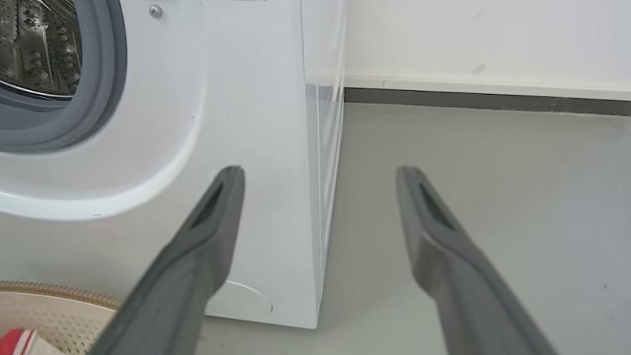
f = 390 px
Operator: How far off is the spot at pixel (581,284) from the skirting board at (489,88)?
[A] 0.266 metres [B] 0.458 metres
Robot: B
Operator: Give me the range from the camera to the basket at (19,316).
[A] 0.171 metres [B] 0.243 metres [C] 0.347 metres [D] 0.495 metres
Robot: D
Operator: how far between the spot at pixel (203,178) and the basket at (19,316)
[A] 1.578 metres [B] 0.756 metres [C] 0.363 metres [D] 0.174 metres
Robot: C
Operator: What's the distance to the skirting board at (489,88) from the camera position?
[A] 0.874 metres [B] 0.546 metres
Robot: A
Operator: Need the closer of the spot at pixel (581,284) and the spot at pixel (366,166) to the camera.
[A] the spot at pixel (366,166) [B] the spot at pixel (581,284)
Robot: B
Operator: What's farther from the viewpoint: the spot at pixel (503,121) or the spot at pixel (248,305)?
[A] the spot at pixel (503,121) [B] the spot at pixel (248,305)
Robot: A
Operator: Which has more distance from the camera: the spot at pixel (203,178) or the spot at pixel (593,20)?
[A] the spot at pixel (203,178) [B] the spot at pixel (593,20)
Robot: B
